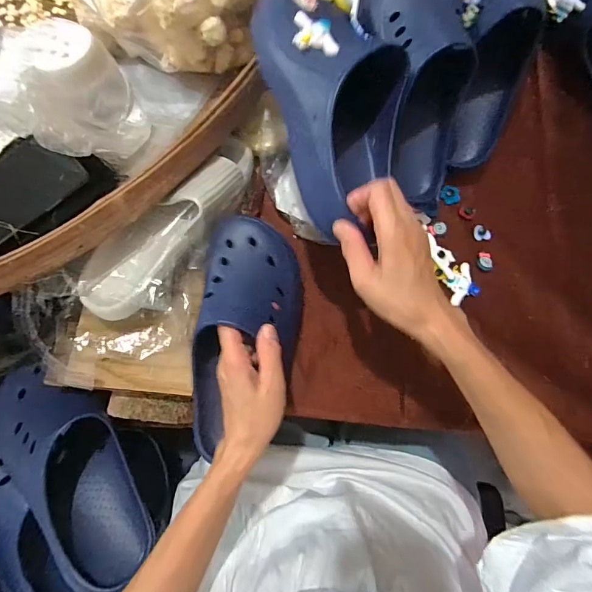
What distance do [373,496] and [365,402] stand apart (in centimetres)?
14.0

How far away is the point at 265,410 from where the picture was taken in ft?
1.16

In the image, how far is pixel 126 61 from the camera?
517 millimetres

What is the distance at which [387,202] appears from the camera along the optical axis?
29.6 cm

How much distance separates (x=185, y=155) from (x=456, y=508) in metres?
0.56

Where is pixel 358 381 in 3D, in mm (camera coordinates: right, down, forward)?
(71, 96, 456)

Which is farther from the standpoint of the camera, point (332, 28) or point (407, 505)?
point (407, 505)

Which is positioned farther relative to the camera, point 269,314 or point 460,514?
point 460,514

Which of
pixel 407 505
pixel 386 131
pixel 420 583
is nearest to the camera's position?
pixel 386 131

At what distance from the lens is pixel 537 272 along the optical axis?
1.599ft

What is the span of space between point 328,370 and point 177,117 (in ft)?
1.23

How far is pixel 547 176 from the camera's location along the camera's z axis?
1.733 ft

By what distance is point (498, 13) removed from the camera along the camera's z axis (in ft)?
1.32

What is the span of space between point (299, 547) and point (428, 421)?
0.619 feet

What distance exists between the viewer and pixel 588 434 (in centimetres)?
47.5

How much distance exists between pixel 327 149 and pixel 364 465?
1.350ft

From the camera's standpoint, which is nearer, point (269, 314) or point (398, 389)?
point (269, 314)

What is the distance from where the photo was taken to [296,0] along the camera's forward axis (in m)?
0.36

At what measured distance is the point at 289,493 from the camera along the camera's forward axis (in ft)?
1.61

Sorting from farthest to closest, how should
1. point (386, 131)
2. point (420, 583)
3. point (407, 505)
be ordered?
point (407, 505) → point (420, 583) → point (386, 131)

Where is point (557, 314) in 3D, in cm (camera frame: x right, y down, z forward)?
(32.0, 2.1, 47.9)

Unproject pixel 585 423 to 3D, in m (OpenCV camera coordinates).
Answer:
(0.344, 0.149, 0.474)

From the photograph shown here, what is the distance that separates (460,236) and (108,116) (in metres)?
0.45
